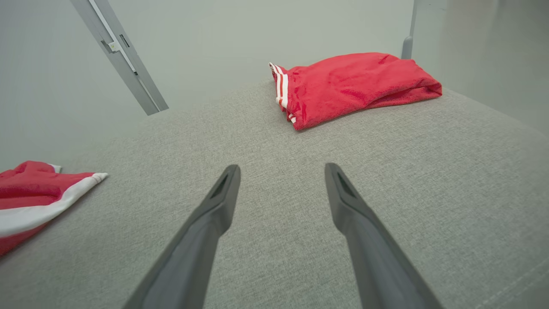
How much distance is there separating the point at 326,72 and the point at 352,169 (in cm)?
16.6

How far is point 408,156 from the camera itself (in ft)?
0.681

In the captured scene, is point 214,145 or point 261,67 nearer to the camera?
point 214,145

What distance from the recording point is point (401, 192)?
18.3 centimetres

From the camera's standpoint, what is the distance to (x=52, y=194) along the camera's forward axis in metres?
0.232

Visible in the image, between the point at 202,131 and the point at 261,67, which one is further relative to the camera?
the point at 261,67

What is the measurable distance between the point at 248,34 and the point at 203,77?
19.9 centimetres

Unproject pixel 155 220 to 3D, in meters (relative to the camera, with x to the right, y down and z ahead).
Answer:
(-0.114, 0.065, 0.204)

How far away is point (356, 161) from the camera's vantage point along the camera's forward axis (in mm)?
213

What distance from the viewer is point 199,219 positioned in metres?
0.074

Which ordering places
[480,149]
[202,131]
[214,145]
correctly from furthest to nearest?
[202,131], [214,145], [480,149]

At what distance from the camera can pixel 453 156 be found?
19.9 centimetres

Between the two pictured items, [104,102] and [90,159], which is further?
[104,102]

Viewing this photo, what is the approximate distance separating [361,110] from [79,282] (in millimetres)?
342

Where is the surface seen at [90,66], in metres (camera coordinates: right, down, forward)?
(-0.527, -0.253, 0.592)

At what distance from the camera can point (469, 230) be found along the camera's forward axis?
154 millimetres

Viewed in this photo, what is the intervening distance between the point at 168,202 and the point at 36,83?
0.719m

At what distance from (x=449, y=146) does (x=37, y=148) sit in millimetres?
1067

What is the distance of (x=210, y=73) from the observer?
2.296ft

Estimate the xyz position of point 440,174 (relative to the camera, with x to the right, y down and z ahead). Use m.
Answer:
(0.152, 0.019, 0.188)

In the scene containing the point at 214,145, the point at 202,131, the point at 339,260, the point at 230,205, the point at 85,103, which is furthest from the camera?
the point at 85,103

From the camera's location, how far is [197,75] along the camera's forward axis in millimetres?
693

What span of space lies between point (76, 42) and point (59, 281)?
2.160 ft
